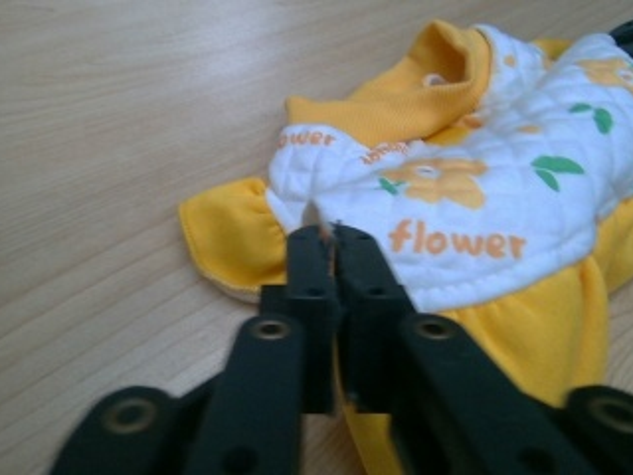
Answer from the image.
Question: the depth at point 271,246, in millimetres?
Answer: 152 mm

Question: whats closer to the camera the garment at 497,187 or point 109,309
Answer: the garment at 497,187

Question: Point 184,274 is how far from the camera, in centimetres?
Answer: 15.5 cm

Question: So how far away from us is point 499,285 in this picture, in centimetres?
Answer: 9.5 cm

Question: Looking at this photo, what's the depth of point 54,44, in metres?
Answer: 0.206 m

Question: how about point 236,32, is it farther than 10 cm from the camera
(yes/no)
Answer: yes

